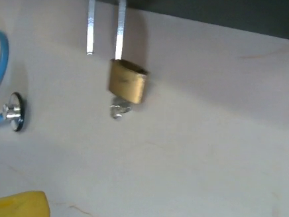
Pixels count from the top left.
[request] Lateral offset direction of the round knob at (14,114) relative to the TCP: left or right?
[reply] left
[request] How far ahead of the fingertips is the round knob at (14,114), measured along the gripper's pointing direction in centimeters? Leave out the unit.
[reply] 18.9
